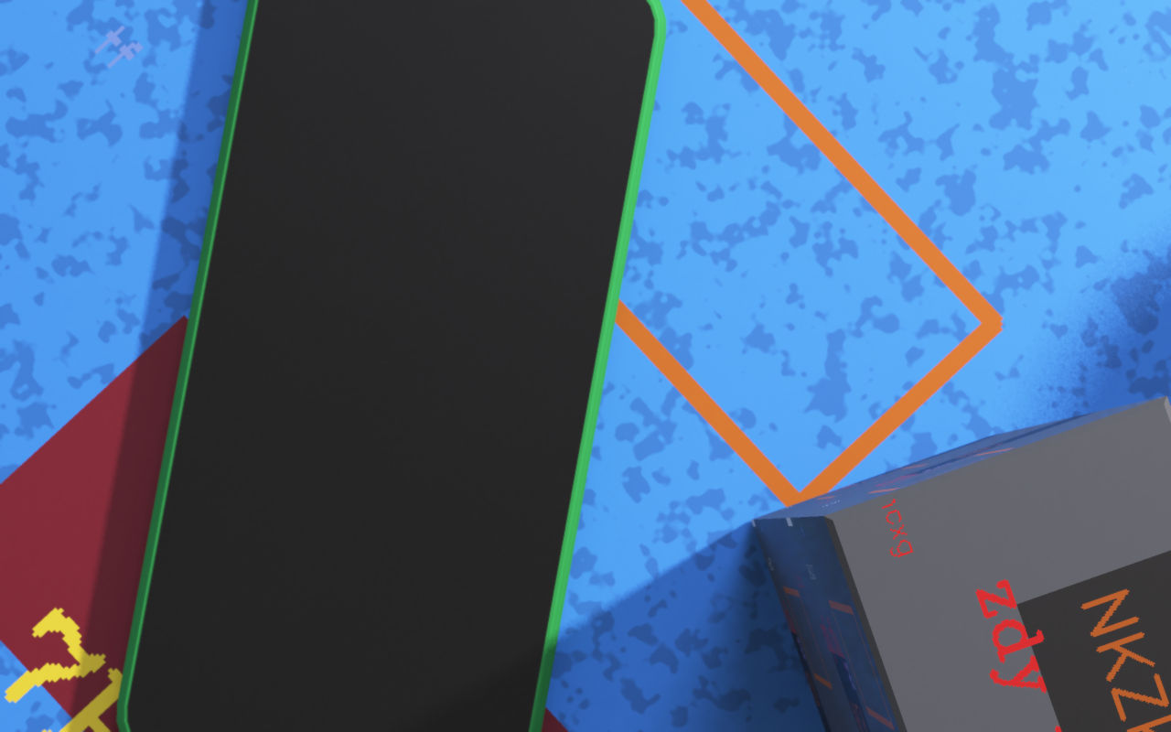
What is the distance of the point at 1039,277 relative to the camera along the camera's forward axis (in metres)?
0.609

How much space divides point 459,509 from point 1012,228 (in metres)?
0.105

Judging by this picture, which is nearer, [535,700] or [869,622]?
[869,622]

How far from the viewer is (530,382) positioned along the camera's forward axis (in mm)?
600

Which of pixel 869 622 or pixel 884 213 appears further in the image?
pixel 884 213

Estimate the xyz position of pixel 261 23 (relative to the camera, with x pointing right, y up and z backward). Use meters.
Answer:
(-0.054, 0.057, -0.603)

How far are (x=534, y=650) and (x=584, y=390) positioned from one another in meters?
0.044

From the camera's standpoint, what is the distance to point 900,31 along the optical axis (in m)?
0.611

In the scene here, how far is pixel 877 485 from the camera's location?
502mm

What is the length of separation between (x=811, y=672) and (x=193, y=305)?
0.394 ft

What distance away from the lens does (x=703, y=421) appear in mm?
608

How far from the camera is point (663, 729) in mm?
605

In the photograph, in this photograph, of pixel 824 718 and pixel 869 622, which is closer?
pixel 869 622

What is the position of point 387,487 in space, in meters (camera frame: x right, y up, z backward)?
(-0.033, -0.020, -0.599)

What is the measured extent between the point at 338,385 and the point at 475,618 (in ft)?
0.148

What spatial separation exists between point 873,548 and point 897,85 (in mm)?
204

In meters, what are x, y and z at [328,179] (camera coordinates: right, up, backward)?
(-0.043, 0.031, -0.601)

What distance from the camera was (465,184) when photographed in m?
0.601

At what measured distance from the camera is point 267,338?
60.0 cm

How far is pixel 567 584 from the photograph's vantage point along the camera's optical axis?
1.983 feet

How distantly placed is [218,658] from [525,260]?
84mm
